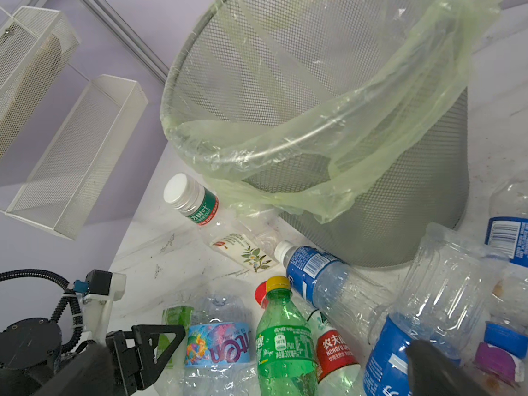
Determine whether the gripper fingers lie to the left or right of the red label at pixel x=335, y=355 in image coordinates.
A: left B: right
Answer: A: left
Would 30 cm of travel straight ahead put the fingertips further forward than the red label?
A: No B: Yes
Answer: B: Yes
